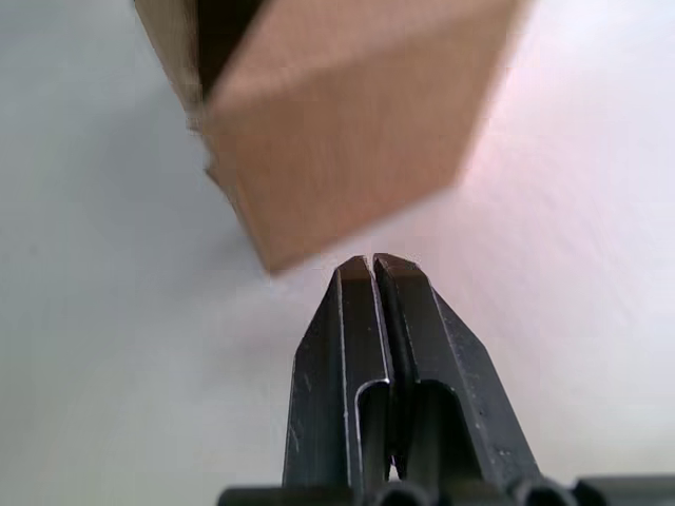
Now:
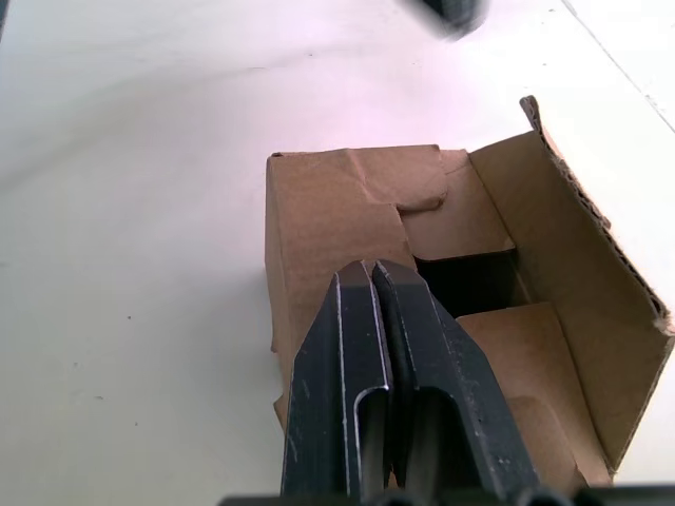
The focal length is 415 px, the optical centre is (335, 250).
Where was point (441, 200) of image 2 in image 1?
out of view
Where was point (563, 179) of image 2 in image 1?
out of view
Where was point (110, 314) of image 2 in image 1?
[35, 189]
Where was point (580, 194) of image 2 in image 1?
out of view
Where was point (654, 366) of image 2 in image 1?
on the gripper
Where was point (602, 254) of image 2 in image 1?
on the gripper
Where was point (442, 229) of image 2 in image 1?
out of view
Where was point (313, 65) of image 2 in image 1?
out of view
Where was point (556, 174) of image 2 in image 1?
out of view
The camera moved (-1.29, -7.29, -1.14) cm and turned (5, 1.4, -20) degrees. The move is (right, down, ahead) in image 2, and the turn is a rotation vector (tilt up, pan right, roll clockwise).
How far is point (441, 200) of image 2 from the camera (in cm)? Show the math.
Match in image 1: out of view, so can't triangulate
Depth by eye ≈ 12.3 cm
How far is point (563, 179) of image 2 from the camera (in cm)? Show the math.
Match in image 1: out of view, so can't triangulate
Depth by eye ≈ 9.4 cm
